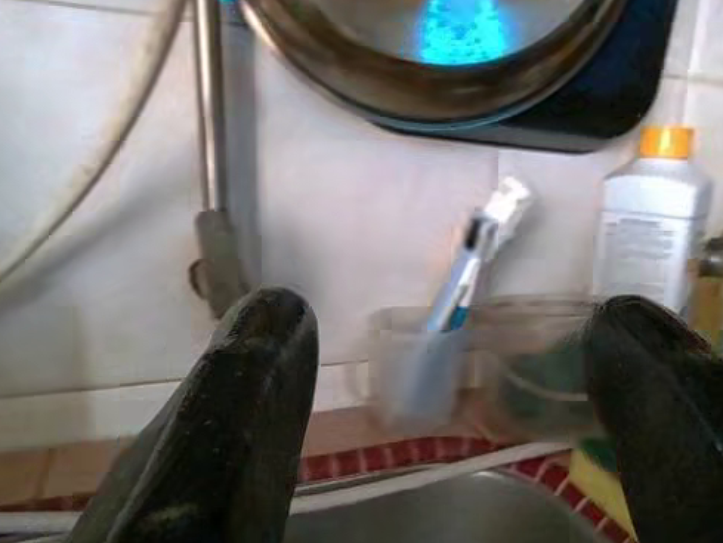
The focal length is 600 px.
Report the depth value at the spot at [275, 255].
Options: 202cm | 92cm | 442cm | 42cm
42cm
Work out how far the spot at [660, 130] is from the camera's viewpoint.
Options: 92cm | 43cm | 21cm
43cm
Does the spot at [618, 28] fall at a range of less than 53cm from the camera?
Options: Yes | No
Yes
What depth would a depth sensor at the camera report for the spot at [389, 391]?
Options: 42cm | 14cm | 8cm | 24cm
42cm
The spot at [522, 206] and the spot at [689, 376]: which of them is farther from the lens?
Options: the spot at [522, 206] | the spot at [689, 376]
the spot at [522, 206]
